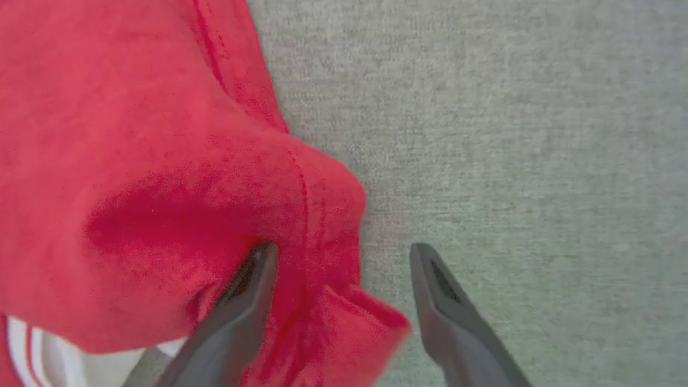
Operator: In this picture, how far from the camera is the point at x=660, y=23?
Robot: The depth is 4.4 inches.
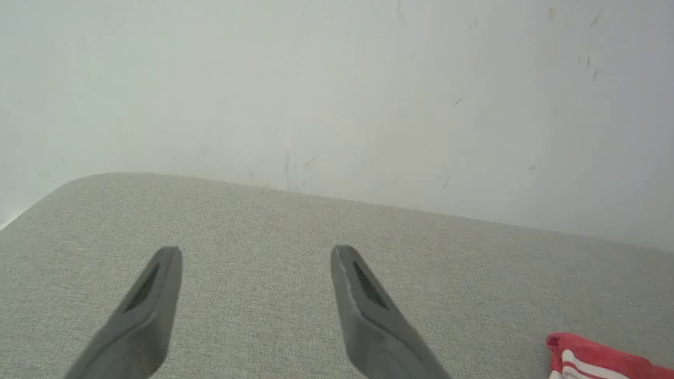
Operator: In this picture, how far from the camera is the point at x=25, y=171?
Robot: The depth is 25.2 inches.
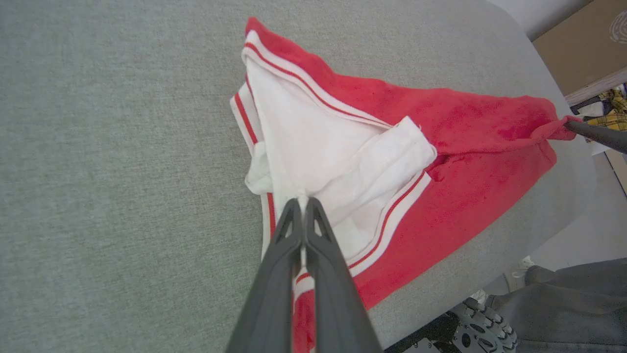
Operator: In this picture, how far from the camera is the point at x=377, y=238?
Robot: The depth is 7.0 inches.
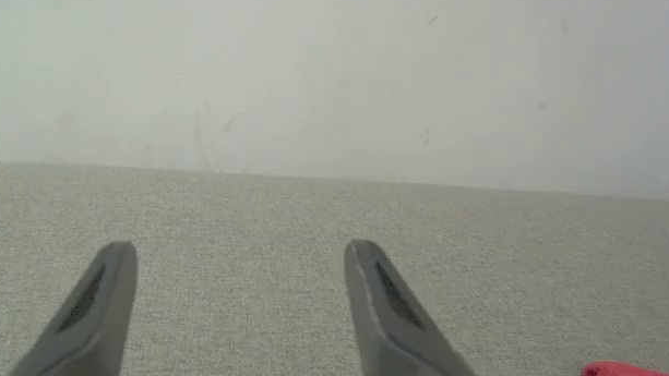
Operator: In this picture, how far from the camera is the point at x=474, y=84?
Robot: The depth is 24.9 inches.
